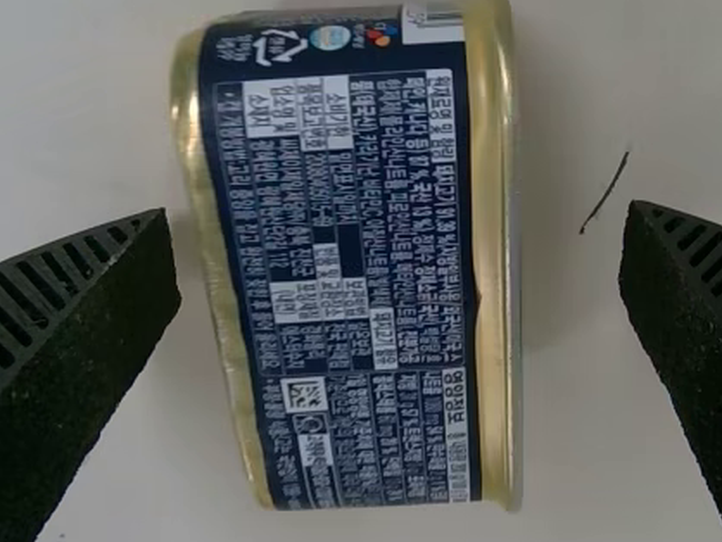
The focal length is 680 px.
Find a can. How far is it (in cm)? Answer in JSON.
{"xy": [344, 138], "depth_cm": 9.9}
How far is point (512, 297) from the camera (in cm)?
11.1
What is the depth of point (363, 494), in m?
0.124
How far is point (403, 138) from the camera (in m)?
0.100
